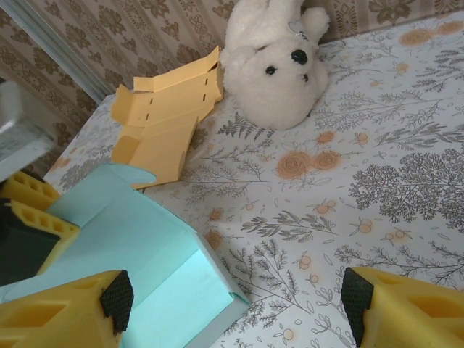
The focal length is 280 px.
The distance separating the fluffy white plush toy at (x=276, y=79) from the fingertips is 30.4 centimeters.
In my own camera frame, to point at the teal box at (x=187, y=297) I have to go down.
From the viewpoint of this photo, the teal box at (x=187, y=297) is 31.7 centimeters away.
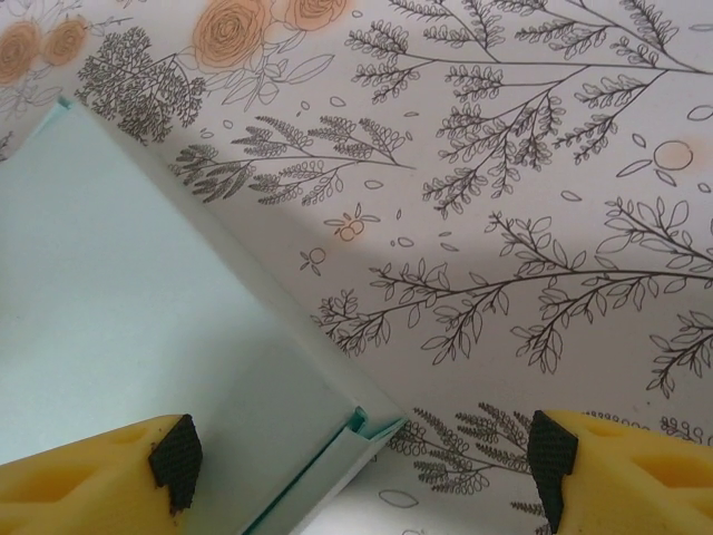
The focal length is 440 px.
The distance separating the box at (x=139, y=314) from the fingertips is 6.9 centimeters.
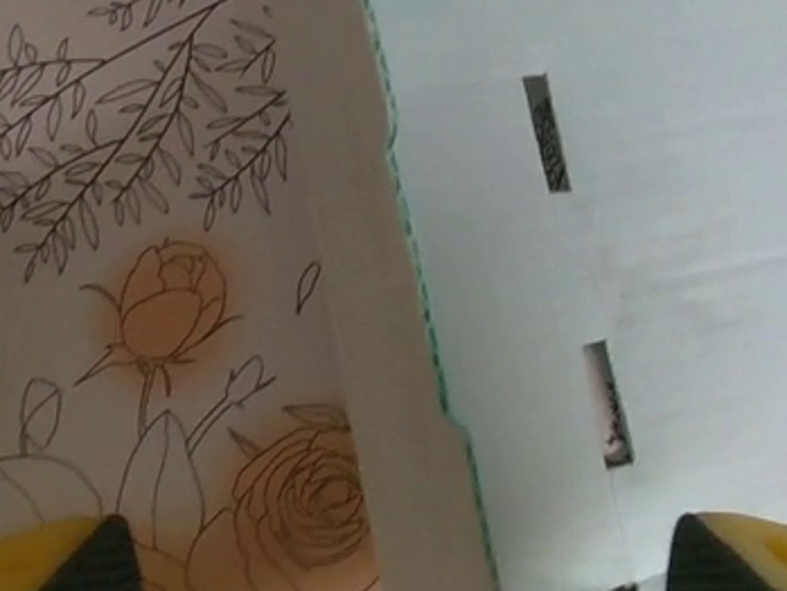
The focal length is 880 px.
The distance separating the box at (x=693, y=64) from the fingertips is 10.7 centimeters.
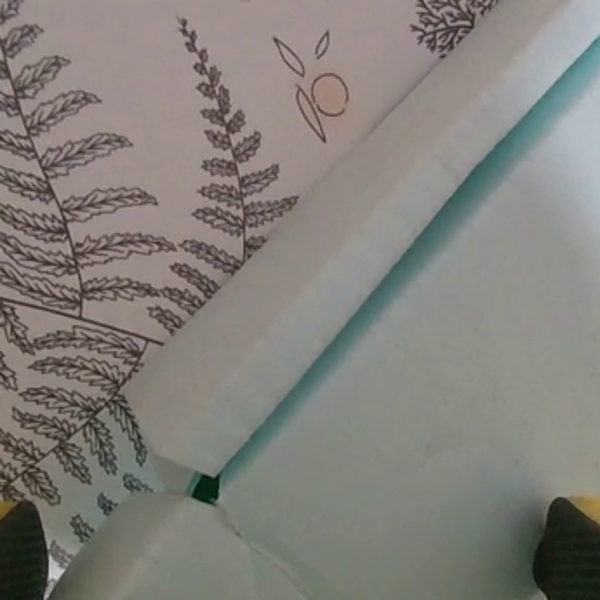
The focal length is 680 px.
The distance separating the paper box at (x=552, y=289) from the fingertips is 4.8 centimeters.
